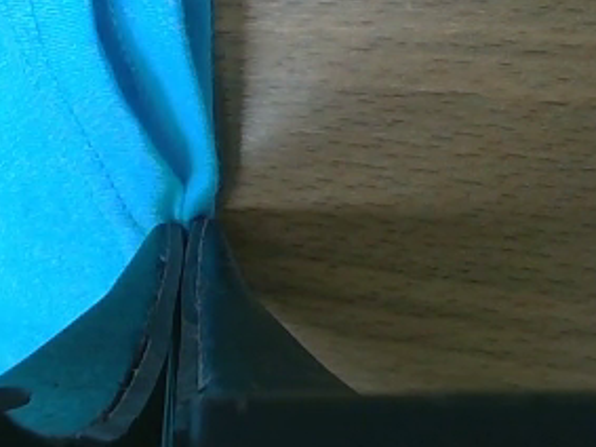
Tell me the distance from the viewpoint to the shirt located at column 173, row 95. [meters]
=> About 0.140 m.
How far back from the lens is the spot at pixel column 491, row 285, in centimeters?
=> About 14.3 cm.
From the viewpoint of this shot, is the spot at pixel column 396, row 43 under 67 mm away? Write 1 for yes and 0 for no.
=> 0
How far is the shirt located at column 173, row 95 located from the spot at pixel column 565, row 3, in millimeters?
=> About 63 mm.
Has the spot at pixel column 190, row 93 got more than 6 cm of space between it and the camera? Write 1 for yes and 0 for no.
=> 1
